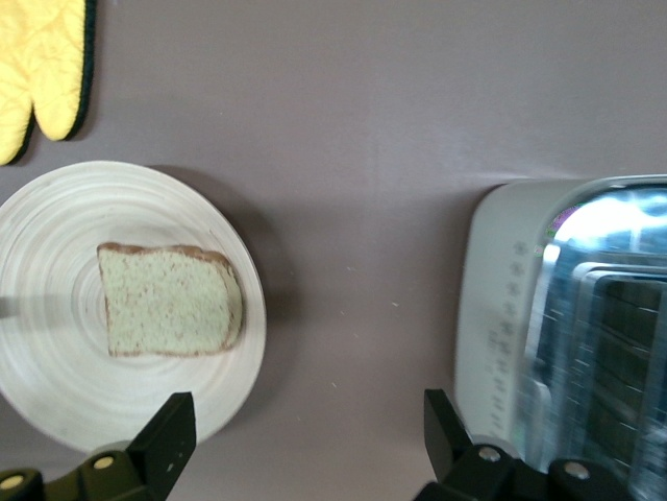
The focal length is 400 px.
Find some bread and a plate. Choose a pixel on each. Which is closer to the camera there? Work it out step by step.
Bread: pixel (168, 301), depth ≈ 39.5 cm
Plate: pixel (52, 365), depth ≈ 44.0 cm
Comparison: 39.5 < 44.0
Answer: bread
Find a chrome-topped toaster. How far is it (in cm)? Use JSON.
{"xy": [500, 314], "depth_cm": 27.8}
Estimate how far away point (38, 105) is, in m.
0.409
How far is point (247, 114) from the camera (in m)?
0.398
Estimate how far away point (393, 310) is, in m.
0.414
